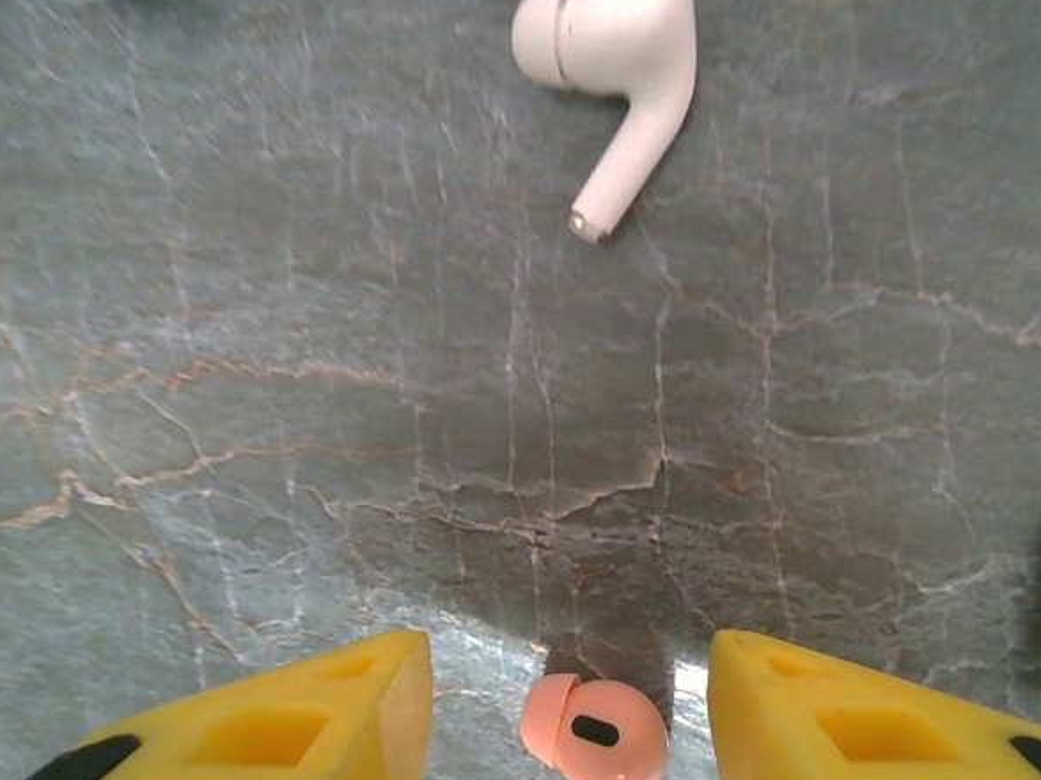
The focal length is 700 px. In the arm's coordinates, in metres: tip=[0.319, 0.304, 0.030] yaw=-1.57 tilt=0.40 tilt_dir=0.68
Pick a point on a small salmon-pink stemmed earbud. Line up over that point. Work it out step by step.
Small salmon-pink stemmed earbud: pixel (596, 740)
Spot straight below the gripper: (590, 620)
Offset right in the image ≈ 0.004 m
Offset up in the image ≈ -0.011 m
Image right, in the arm's axes = (cos(yaw), sin(yaw)) = (cos(-1.57), sin(-1.57)) = (0.001, -1.000)
Image up, in the arm's axes = (-sin(yaw), cos(yaw)) = (1.000, 0.001)
Move = offset right · image right + offset up · image up = 0.004 · (0.001, -1.000) + (-0.011) · (1.000, 0.001) = (-0.011, -0.004) m
Target = tip + move = (0.319, 0.304) + (-0.011, -0.004) = (0.308, 0.300) m
Distance to move = √((-0.011)² + (-0.004)²) = 0.012 m
Lined up to begin with (within 0.02 m)? 0.012 < 0.02, so yes
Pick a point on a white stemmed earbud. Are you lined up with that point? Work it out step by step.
White stemmed earbud: pixel (614, 61)
Spot straight below the gripper: (590, 620)
Offset right in the image ≈ 0.005 m
Offset up in the image ≈ 0.076 m
Image right, in the arm's axes = (cos(yaw), sin(yaw)) = (cos(-1.57), sin(-1.57)) = (0.001, -1.000)
Image up, in the arm's axes = (-sin(yaw), cos(yaw)) = (1.000, 0.001)
Move = offset right · image right + offset up · image up = 0.005 · (0.001, -1.000) + 0.076 · (1.000, 0.001) = (0.076, -0.005) m
Target = tip + move = (0.319, 0.304) + (0.076, -0.005) = (0.395, 0.299) m
Distance to move = √(0.076² + (-0.005)²) = 0.076 m
Lined up (within 0.02 m)? 0.076 ≥ 0.02, so no
